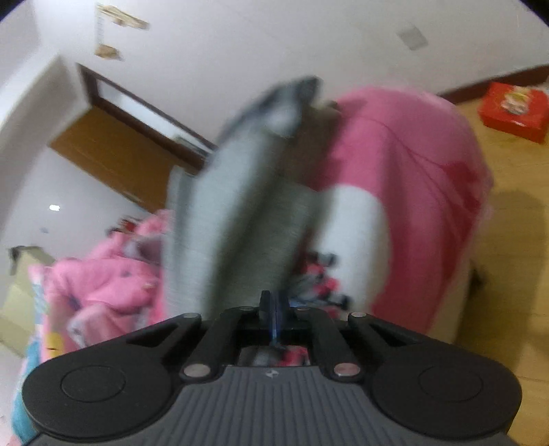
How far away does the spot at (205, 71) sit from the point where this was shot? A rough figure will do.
That's 49 inches.
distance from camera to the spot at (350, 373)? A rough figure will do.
2 inches from the camera.
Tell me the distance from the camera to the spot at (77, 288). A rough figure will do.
28 inches or so.
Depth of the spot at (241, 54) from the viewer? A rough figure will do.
About 40 inches.
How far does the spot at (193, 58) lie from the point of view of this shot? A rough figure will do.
Around 46 inches.
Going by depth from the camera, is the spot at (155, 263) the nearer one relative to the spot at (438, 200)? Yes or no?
no
